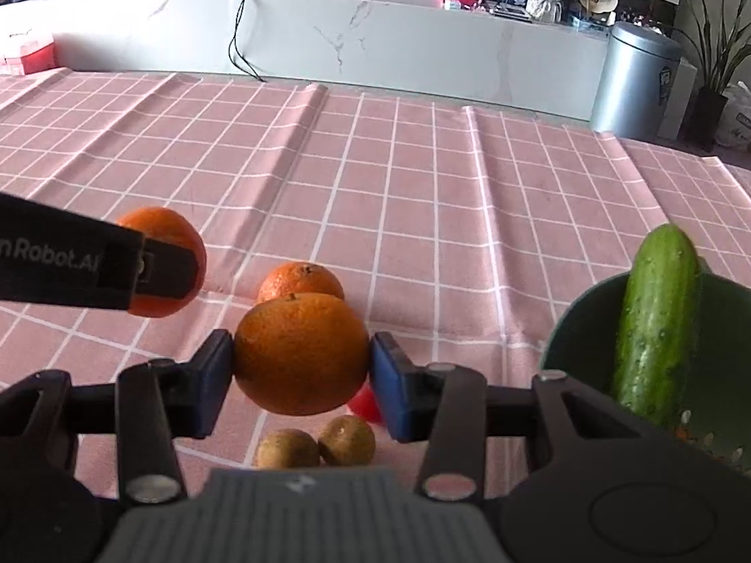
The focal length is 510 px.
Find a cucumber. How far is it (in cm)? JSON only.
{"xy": [657, 332], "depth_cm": 15.2}
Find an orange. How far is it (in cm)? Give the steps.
Position in the image: (301, 347)
Edges: (301, 293), (301, 415)
Span in the image = 415 - 293 = 122 px
True span ≈ 3.4 cm
Depth = focal length · true span / span in the image = 510 · 3.4 / 122 = 14.2 cm
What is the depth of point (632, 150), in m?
0.48
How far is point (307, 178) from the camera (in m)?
0.40
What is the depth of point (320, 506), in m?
0.05
